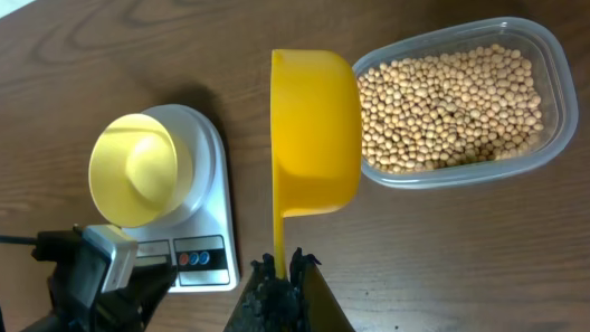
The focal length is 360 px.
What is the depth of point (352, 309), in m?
0.357
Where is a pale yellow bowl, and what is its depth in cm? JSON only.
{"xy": [140, 160], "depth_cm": 42.5}
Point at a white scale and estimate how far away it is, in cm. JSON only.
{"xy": [187, 239], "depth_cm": 41.3}
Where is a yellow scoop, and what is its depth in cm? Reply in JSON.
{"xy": [316, 133], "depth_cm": 10.3}
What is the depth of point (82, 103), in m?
0.531
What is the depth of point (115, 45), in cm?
51.6
